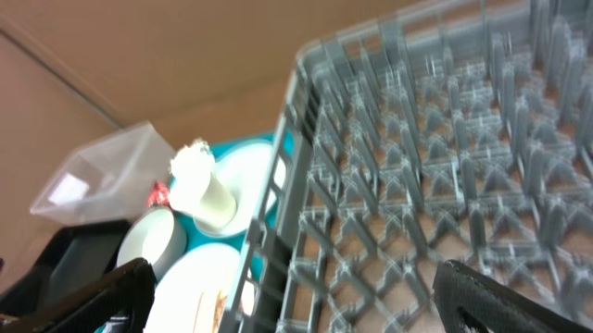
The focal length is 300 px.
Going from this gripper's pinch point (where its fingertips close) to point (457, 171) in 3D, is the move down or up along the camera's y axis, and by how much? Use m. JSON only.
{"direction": "up", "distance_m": 0.027}

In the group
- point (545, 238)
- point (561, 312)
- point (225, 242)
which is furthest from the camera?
point (225, 242)

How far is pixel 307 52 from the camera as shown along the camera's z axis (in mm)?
508

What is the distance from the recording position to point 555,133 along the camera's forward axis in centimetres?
31.6

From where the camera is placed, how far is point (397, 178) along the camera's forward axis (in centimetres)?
38.1

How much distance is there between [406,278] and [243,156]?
364 mm

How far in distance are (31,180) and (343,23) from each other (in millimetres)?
936

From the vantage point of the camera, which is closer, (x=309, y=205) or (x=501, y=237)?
(x=501, y=237)

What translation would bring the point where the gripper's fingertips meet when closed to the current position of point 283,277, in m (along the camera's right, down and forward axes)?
(-0.012, 0.100, 0.262)

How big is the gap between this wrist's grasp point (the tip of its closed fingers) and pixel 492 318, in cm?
5.3

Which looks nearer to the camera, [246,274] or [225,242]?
[246,274]

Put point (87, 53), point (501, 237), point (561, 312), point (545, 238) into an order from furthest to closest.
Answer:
point (87, 53) > point (501, 237) > point (545, 238) > point (561, 312)

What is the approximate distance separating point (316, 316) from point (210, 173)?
243mm

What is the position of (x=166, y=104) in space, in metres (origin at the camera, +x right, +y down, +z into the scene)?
(-0.379, -0.181, 0.890)

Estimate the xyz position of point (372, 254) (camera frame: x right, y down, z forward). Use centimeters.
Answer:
(8.9, 10.1, 33.7)

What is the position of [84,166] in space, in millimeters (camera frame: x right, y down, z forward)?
(-554, 3, 789)

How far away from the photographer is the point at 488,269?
277 mm

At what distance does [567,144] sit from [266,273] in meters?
0.343

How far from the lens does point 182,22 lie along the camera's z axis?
25.73 inches

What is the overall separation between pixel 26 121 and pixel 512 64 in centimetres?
115.1

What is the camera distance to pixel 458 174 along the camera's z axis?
1.131 feet

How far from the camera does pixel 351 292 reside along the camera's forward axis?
32.5 cm

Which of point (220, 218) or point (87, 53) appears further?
point (87, 53)

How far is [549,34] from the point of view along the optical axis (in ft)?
1.271

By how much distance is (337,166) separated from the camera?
1.362ft

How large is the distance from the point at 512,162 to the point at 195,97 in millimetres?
746

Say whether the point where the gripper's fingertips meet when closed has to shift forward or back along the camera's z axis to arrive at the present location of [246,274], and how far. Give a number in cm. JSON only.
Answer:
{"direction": "forward", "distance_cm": 21.0}
